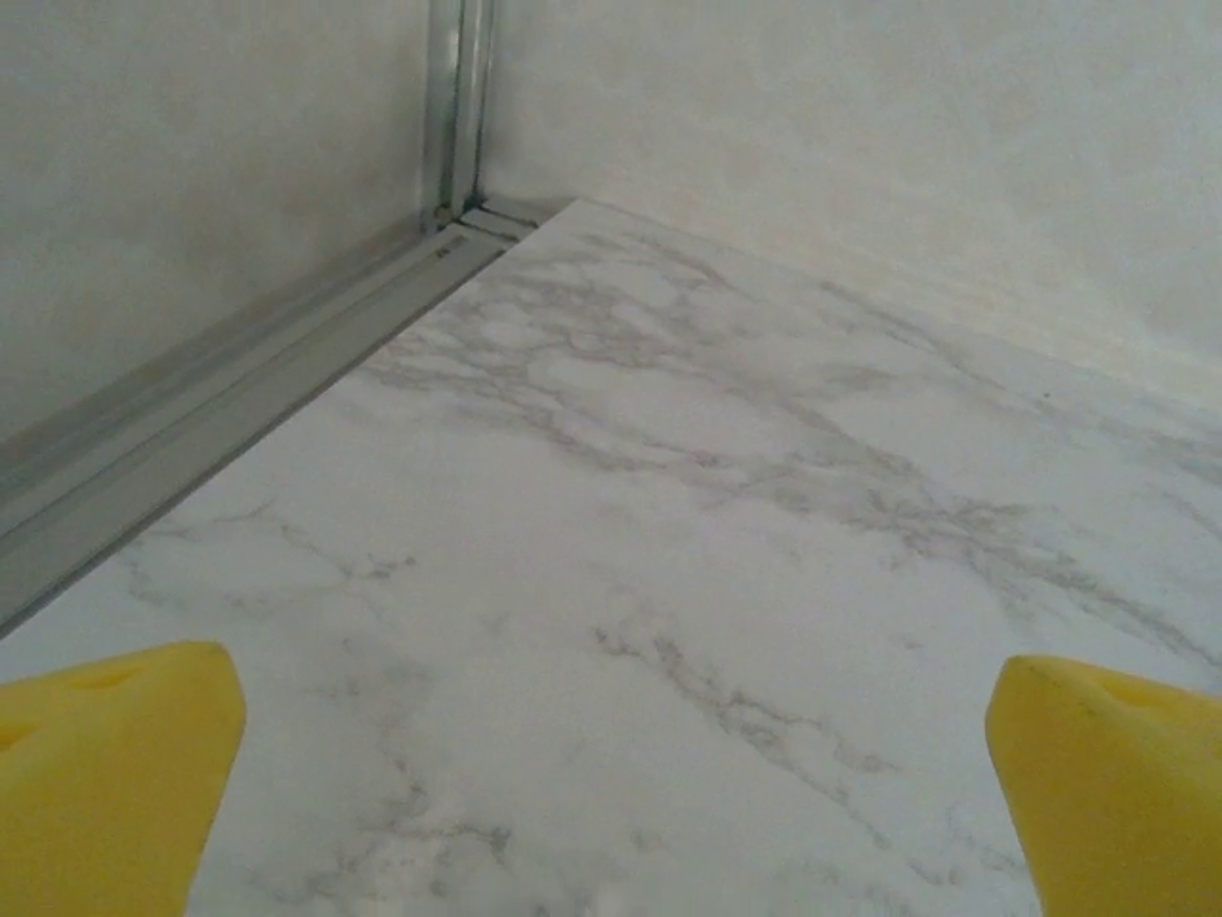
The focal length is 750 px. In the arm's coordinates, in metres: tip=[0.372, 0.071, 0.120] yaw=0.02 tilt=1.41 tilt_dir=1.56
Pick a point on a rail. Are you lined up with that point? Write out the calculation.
Rail: pixel (228, 402)
Spot straight below the gripper: below the picture
Offset right in the picture: about -0.137 m
Offset up in the picture: about 0.189 m
Picture right, in the arm's axes = (cos(yaw), sin(yaw)) = (cos(0.02), sin(0.02)) = (1.000, 0.020)
Picture up, in the arm's axes = (-sin(yaw), cos(yaw)) = (-0.020, 1.000)
Move = offset right * picture right + offset up * picture up = -0.137 * (1.000, 0.020) + 0.189 * (-0.020, 1.000) = (-0.141, 0.186) m
Goal = tip + move = (0.372, 0.071) + (-0.141, 0.186) = (0.231, 0.257) m
Length of the move = sqrt((-0.141)^2 + 0.186^2) = 0.233 m
Lined up (within 0.02 m)? 0.233 >= 0.02, so no
